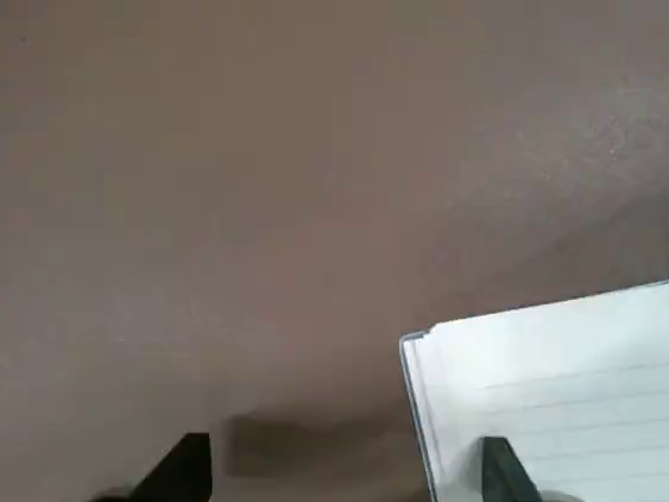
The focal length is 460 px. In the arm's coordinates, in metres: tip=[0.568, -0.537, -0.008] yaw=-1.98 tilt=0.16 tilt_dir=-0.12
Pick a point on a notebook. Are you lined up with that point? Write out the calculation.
Notebook: pixel (617, 393)
Spot straight below the gripper: (348, 441)
Error right in the image ≈ 0.083 m
Error up in the image ≈ 0.020 m
Image right, in the arm's axes = (cos(yaw), sin(yaw)) = (cos(-1.98), sin(-1.98)) = (-0.398, -0.917)
Image up, in the arm's axes = (-sin(yaw), cos(yaw)) = (0.917, -0.398)
Move = error right × image right + error up × image up = 0.083 × (-0.398, -0.917) + 0.020 × (0.917, -0.398) = (-0.015, -0.084) m
Goal = tip + move = (0.568, -0.537) + (-0.015, -0.084) = (0.553, -0.621) m
Length of the move = √((-0.015)² + (-0.084)²) = 0.085 m
Lined up (within 0.02 m)? 0.085 ≥ 0.02, so no
